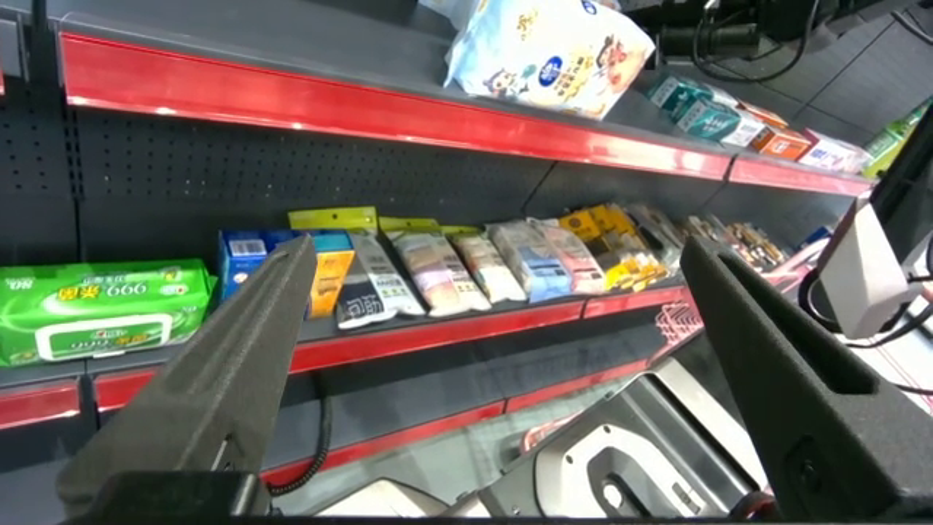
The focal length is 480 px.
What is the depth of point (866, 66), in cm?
134.1
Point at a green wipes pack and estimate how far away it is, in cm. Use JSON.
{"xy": [82, 311], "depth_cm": 51.4}
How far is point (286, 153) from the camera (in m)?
0.716
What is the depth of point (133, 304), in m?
0.538
